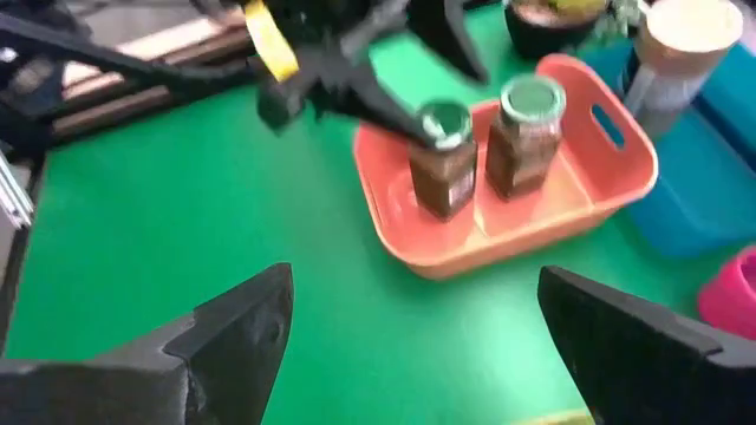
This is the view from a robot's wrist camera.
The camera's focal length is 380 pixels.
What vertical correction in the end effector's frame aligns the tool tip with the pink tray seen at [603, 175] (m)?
Down 0.026 metres.
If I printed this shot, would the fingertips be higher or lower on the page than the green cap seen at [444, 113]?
Lower.
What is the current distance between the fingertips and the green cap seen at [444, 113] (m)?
0.191 metres.
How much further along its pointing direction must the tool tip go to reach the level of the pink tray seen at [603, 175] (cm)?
21.7 centimetres.
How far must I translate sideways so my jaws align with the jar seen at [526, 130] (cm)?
Right 8.9 centimetres.
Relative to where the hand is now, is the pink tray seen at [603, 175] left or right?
Right.
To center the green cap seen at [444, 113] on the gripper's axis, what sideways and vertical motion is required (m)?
Right 0.033 metres, up 0.027 metres.
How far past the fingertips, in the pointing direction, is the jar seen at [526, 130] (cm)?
17.7 centimetres.
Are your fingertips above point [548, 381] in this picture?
Yes.
